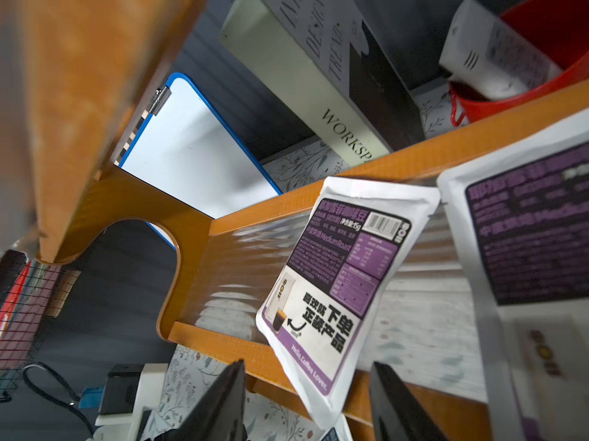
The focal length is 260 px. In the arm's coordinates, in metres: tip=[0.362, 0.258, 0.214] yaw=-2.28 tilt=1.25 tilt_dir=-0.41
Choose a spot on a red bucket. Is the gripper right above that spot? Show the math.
Red bucket: at (572, 30)
Spot straight below the gripper: (371, 393)
Gap right in the picture ≈ 0.172 m
Gap up in the picture ≈ 0.215 m
Picture right, in the arm's axes = (cos(yaw), sin(yaw)) = (cos(-2.28), sin(-2.28)) = (-0.651, -0.759)
Picture up, in the arm's axes = (-sin(yaw), cos(yaw)) = (0.759, -0.651)
Move = gap right * picture right + gap up * picture up = 0.172 * (-0.651, -0.759) + 0.215 * (0.759, -0.651) = (0.051, -0.271) m
Goal = tip + move = (0.362, 0.258) + (0.051, -0.271) = (0.413, -0.013) m
Length of the move = sqrt(0.051^2 + (-0.271)^2) = 0.276 m
Lined up (within 0.02 m)? 0.276 >= 0.02, so no
